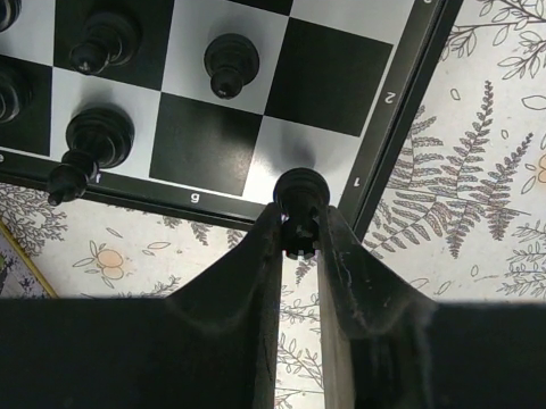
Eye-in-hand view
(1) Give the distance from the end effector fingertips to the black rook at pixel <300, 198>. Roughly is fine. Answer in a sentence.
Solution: The distance from the fingertips to the black rook at pixel <300, 198> is 5mm.
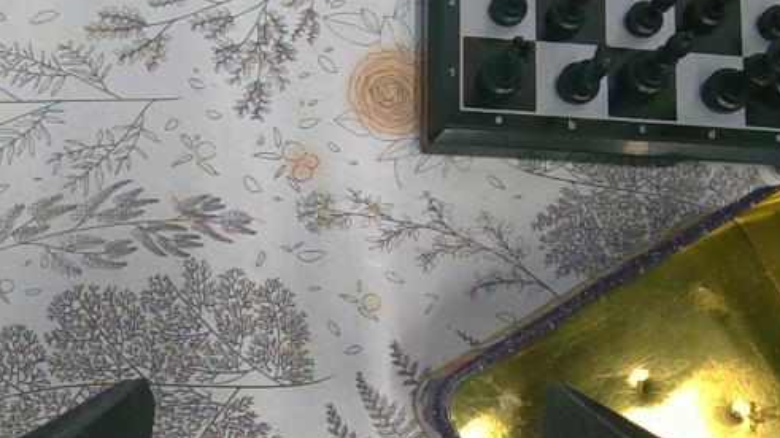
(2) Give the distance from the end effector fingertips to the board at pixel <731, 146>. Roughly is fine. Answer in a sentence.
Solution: The distance from the fingertips to the board at pixel <731, 146> is 237mm.
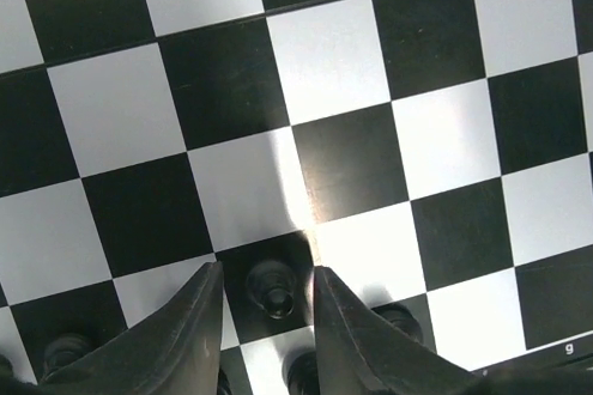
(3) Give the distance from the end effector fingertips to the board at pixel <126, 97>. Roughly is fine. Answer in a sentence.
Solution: The distance from the fingertips to the board is 65mm.
